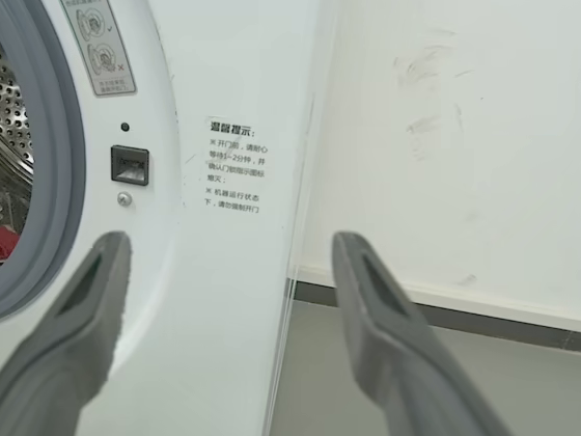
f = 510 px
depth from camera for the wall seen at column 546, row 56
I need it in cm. 79.7 centimetres
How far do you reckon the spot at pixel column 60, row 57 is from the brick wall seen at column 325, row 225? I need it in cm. I can't answer that: there isn't a brick wall in the photo.
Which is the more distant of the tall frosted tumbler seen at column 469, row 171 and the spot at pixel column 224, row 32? This image doesn't seem to have a tall frosted tumbler in it.
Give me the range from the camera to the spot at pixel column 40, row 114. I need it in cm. 27.8 centimetres
